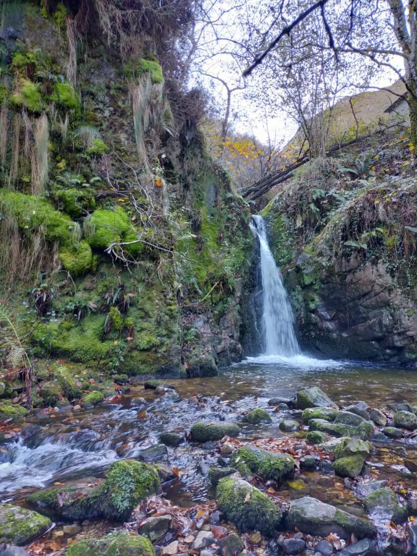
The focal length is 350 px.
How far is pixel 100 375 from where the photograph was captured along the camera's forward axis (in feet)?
18.5

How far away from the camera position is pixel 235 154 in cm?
1797

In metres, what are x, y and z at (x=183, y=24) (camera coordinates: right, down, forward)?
(-0.68, -6.97, 9.64)

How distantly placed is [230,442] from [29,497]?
5.88 feet

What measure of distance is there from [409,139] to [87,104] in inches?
393

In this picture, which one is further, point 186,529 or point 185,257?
point 185,257

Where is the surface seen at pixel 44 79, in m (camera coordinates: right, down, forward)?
(-3.19, -3.86, 6.82)

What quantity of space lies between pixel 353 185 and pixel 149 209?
7345 millimetres

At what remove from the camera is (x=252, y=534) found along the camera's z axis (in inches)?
87.3

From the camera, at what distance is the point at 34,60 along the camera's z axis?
6.78m

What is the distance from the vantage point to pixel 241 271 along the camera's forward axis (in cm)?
1000

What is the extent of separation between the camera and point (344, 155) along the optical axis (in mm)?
12625

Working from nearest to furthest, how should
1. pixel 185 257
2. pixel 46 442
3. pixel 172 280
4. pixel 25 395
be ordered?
pixel 46 442 < pixel 25 395 < pixel 172 280 < pixel 185 257

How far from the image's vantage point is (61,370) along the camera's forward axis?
16.8 ft

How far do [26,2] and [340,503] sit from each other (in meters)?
9.64

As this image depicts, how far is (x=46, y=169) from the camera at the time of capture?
6418 mm

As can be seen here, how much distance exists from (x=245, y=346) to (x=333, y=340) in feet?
7.81

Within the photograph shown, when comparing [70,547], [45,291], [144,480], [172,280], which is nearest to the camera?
[70,547]

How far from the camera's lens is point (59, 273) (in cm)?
600

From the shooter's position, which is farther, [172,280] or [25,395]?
[172,280]

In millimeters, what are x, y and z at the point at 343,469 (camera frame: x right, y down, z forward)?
(1111, 1577, 2895)

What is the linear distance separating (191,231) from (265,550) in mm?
7844

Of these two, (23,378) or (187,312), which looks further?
(187,312)
